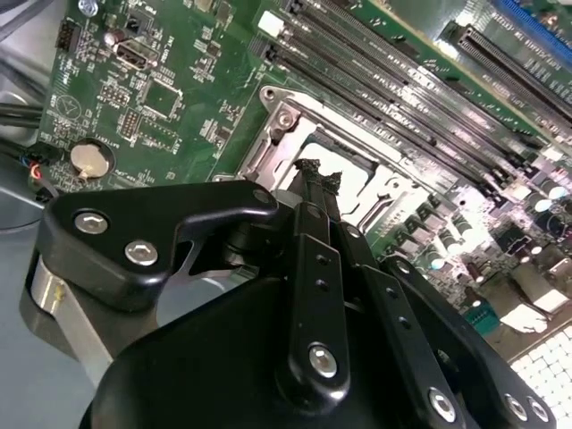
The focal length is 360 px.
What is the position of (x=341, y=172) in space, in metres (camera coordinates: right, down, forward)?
(0.030, -0.021, 0.186)

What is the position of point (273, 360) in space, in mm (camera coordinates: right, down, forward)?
(-2, 28, 67)

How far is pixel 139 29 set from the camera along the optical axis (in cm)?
15.5

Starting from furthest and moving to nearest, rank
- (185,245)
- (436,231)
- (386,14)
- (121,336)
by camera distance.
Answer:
1. (436,231)
2. (386,14)
3. (185,245)
4. (121,336)

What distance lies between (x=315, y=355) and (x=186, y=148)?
5.96 inches

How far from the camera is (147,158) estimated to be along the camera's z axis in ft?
0.634

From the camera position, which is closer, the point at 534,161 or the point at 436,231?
the point at 534,161

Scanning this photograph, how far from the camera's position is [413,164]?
19.0cm

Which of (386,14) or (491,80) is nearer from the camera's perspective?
(386,14)

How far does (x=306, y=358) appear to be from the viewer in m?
0.061

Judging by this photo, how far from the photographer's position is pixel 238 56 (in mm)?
165

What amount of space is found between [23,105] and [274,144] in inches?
5.57

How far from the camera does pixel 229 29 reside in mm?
159

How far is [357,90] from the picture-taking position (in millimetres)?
170

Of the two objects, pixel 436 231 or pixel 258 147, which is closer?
pixel 258 147

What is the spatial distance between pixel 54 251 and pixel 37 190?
167mm

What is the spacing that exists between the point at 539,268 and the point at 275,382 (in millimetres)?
218

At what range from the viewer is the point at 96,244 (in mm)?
69

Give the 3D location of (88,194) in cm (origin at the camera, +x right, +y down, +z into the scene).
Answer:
(-4.4, -0.4, 7.9)

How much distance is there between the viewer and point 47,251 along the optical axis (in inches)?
2.76

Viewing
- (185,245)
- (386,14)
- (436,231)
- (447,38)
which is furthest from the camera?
(436,231)

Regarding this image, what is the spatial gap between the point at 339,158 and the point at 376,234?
6.0cm
